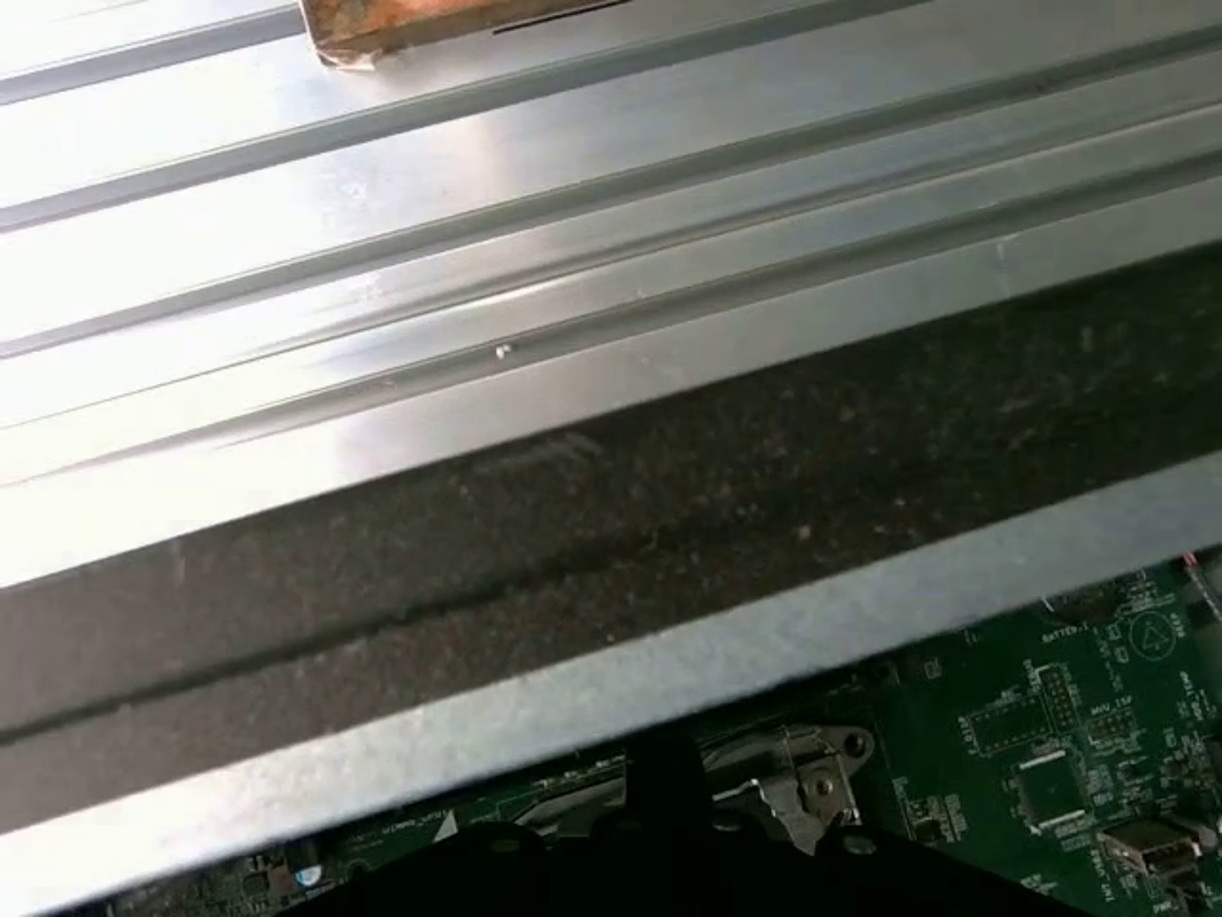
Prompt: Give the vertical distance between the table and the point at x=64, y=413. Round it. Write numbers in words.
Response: Zero inches

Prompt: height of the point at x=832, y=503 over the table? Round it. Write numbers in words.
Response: Seven inches

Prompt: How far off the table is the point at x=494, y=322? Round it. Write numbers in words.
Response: Zero inches

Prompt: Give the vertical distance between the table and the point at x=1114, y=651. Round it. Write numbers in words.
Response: One inch

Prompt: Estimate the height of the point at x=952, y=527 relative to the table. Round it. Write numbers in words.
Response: Seven inches

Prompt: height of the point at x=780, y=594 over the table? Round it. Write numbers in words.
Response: Seven inches

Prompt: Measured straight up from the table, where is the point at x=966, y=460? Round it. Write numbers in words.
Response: Seven inches

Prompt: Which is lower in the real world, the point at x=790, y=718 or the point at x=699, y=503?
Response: The point at x=790, y=718

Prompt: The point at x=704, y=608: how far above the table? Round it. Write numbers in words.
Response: Seven inches

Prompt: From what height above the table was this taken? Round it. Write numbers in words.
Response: Nine inches

